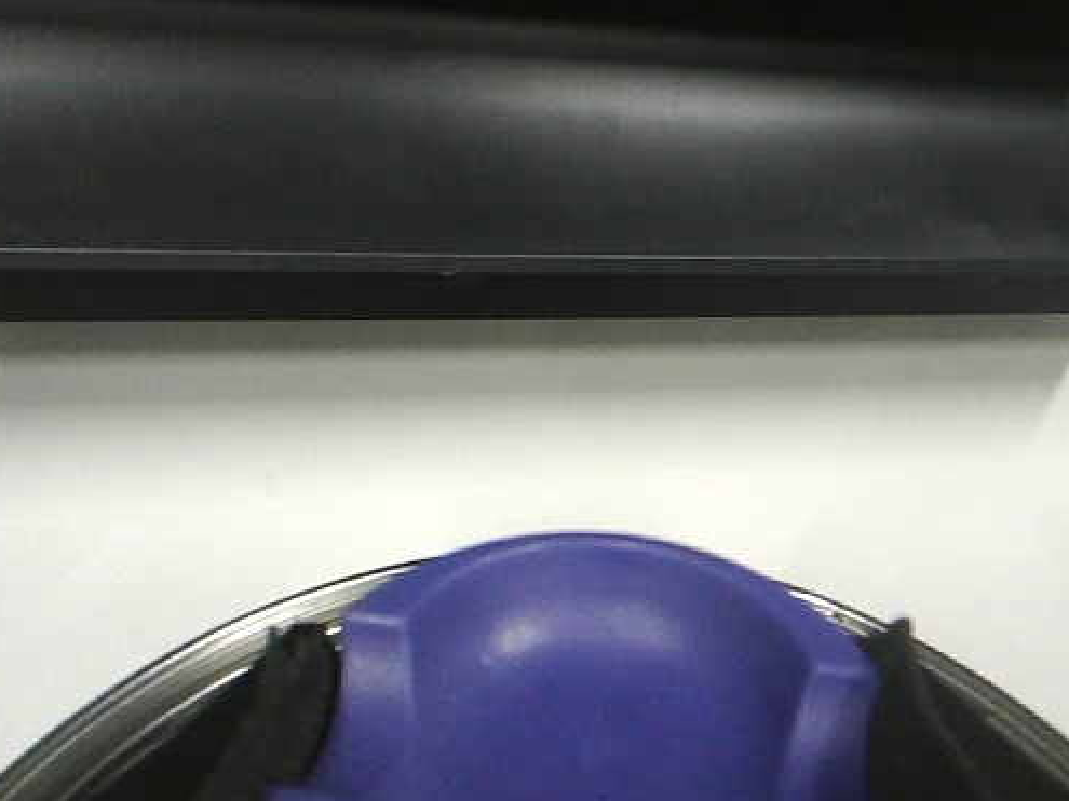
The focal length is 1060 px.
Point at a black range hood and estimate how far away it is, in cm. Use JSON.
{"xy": [197, 121], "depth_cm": 34.8}
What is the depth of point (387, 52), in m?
0.370
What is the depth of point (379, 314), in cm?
35.0
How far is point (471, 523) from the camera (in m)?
0.441
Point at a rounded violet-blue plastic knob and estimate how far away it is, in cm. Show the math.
Position in the image: (597, 752)
Endpoints: (325, 749), (867, 749)
Apparent size = 867 − 325 = 542 px
Physical size ≈ 5.3 cm
Depth = focal length × physical size ÷ apparent size = 1060 × 5.3 ÷ 542 = 10.4 cm
